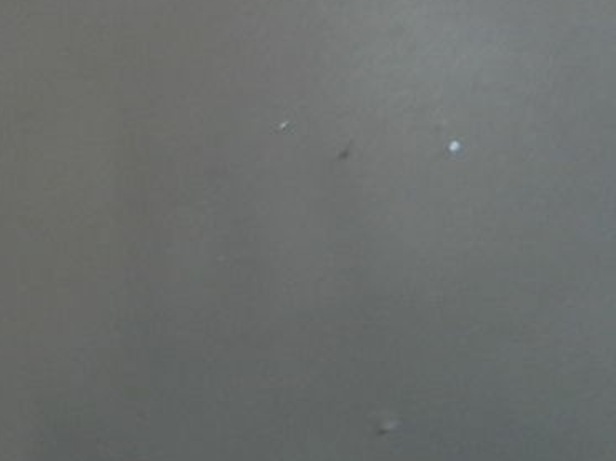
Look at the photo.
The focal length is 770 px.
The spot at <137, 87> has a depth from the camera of 30 cm.
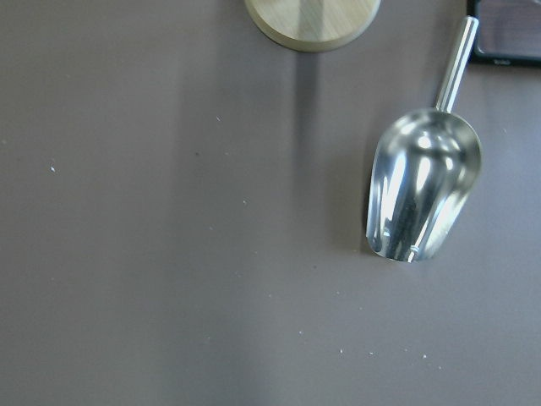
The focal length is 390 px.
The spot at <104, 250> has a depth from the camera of 39 cm.
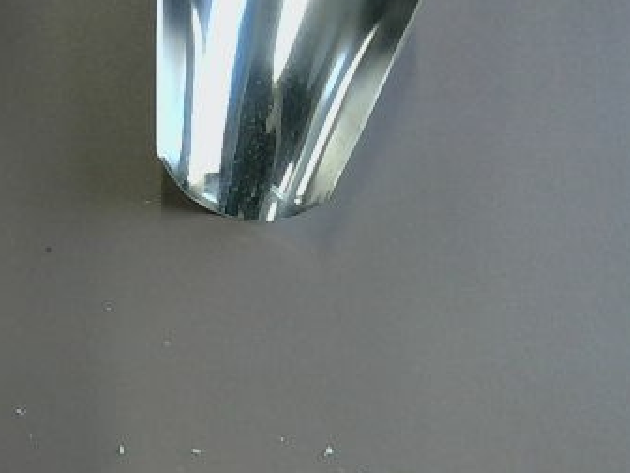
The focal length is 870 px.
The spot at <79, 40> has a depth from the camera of 34 cm.
